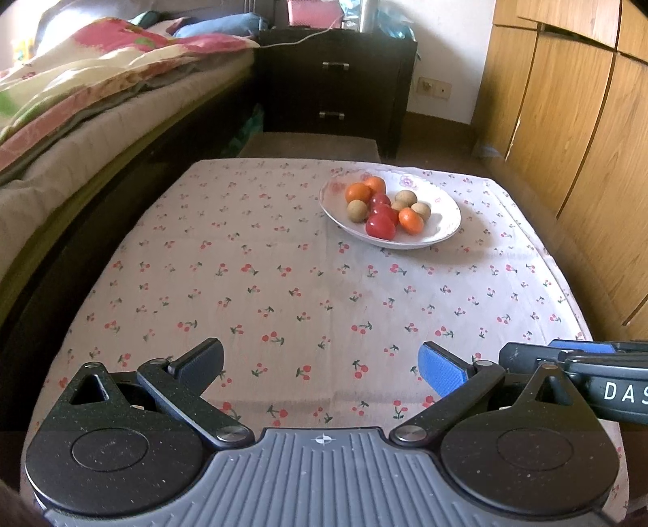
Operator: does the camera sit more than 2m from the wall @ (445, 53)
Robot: no
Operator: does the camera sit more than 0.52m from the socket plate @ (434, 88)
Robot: yes
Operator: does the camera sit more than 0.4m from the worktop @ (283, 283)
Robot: no
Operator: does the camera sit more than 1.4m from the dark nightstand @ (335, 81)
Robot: no
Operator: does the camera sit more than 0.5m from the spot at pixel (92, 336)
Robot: no
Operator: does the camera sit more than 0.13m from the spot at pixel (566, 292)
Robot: yes
